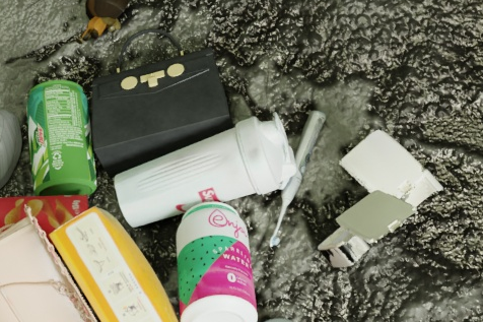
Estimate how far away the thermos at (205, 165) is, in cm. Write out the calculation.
Opposite edges: (118, 202), (290, 146)
Real size parallel to the image plane ≈ 22.8 cm
Size in pixels = √((290 − 118)² + (202 − 146)²) = 181 px
Focal length ≈ 930 px
Depth = focal length × real size ÷ size in pixels = 930 × 22.8 ÷ 181 = 117.1 cm
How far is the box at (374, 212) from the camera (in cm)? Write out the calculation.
Opposite edges: (319, 249), (419, 161)
Real size parallel to the image plane ≈ 15.0 cm
Size in pixels = √((419 − 319)² + (249 − 161)²) = 133 px
Depth = focal length × real size ÷ size in pixels = 930 × 15.0 ÷ 133 = 104.9 cm
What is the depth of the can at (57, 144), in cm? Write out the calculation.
Opposite edges: (54, 80), (66, 195)
Real size parallel to the image plane ≈ 15.2 cm
Size in pixels = √((66 − 54)² + (195 − 80)²) = 116 px
Depth = focal length × real size ÷ size in pixels = 930 × 15.2 ÷ 116 = 121.9 cm
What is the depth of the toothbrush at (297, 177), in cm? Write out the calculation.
Opposite edges: (319, 110), (269, 246)
Real size parallel to the image plane ≈ 18.3 cm
Size in pixels = √((319 − 269)² + (246 − 110)²) = 145 px
Depth = focal length × real size ÷ size in pixels = 930 × 18.3 ÷ 145 = 117.4 cm
